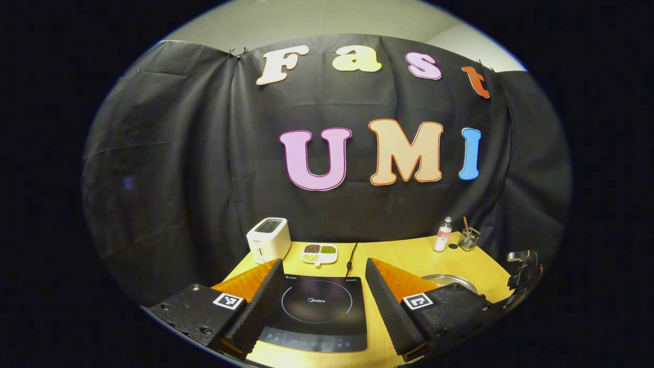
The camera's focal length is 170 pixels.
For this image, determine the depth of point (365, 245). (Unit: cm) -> ~72.5 cm.
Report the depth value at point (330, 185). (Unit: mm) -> ~697 mm.
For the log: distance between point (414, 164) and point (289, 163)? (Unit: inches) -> ~21.0 in.
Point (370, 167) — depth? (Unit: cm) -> ~66.0 cm.
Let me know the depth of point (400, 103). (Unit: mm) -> ~578 mm.
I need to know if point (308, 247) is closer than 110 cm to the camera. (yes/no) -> Yes.
